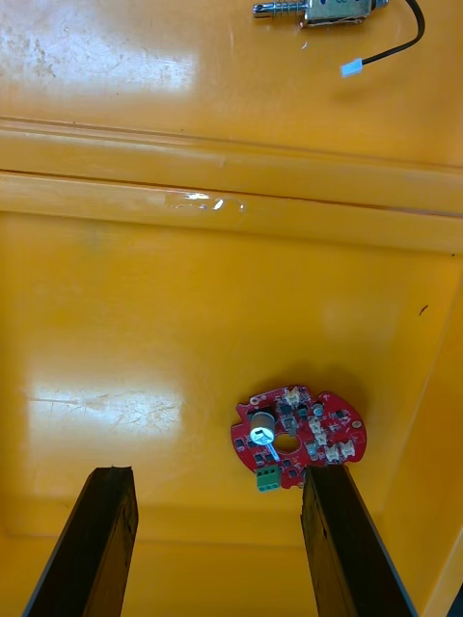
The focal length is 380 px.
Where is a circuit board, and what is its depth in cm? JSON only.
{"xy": [323, 429], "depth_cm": 25.2}
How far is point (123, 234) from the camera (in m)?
0.217
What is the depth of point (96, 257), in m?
0.222
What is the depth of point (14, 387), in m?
0.253
